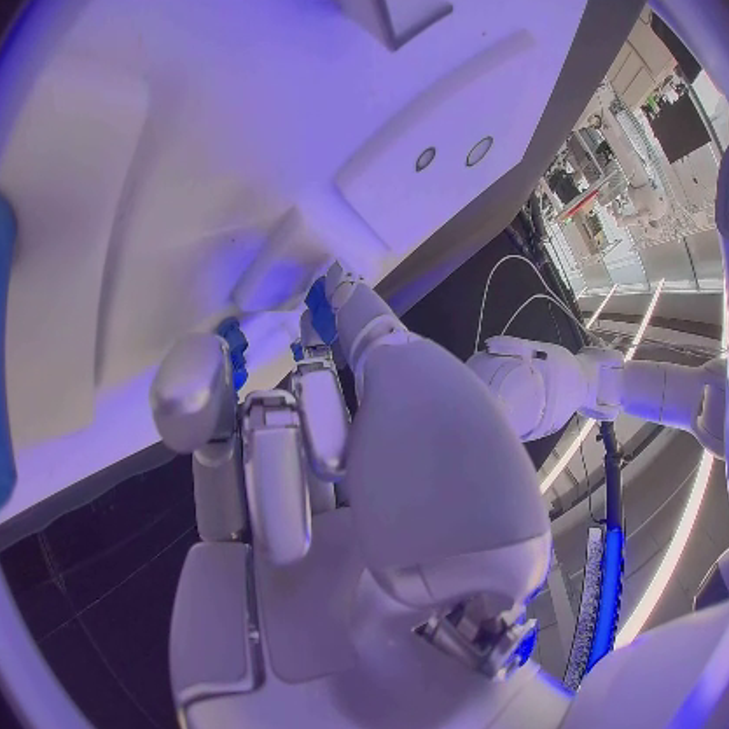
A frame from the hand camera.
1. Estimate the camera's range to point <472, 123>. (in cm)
Looks like 8.7 centimeters.
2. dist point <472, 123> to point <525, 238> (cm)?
roughly 64.4 centimeters
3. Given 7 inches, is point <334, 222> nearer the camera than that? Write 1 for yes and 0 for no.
1
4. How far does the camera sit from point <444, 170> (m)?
Approximately 0.114 meters.
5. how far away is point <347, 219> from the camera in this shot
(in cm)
Its depth is about 11.4 centimeters.
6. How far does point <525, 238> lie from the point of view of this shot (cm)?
54.7 centimeters, roughly.
